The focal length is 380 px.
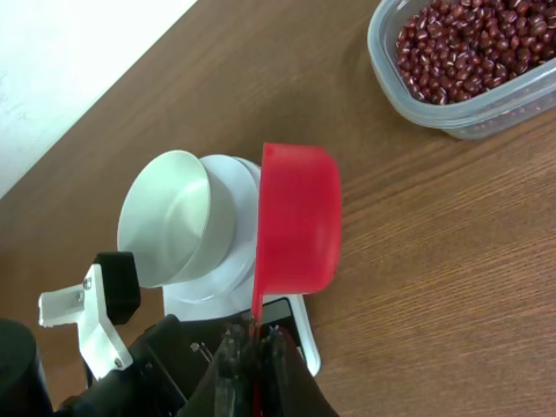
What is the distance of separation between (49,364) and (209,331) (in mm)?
395

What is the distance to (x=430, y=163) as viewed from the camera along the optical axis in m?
0.29

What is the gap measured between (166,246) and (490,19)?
0.31 m

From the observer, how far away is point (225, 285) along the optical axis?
322 millimetres

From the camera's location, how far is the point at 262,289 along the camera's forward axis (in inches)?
3.96

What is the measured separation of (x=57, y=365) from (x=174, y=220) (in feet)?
1.04

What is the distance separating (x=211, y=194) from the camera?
0.29m

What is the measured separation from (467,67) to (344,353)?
0.21 metres

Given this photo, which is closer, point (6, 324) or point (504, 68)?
point (6, 324)

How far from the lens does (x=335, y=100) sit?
35.3 cm

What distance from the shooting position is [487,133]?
25.9cm

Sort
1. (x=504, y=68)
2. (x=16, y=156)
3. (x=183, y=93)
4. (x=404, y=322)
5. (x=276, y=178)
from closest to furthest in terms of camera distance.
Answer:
(x=276, y=178), (x=504, y=68), (x=404, y=322), (x=183, y=93), (x=16, y=156)

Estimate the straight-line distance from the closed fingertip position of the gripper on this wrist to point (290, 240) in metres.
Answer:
0.03

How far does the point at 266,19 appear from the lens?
0.44 metres

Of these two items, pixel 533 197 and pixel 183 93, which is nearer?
pixel 533 197

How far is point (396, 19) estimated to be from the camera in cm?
25.9

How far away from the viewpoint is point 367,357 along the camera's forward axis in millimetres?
274

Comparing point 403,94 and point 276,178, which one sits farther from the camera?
point 403,94

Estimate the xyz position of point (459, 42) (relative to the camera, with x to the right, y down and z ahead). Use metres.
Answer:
(0.116, -0.107, 0.244)

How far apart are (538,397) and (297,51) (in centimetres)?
35.2

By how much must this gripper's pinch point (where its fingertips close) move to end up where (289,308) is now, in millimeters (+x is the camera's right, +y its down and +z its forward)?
(12, 44, 202)

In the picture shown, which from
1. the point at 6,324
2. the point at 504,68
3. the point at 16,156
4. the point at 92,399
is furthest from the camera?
the point at 16,156

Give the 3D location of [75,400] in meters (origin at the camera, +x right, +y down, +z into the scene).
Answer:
(-0.115, 0.109, 0.208)

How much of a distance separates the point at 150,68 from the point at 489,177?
50.2 cm

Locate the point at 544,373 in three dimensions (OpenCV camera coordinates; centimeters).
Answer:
(15.1, 9.4, 21.7)

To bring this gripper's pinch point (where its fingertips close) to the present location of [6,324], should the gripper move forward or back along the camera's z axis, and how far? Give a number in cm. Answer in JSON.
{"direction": "forward", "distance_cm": 6.3}

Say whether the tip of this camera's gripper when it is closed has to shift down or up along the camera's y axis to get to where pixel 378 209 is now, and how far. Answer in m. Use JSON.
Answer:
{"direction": "up", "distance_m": 0.034}
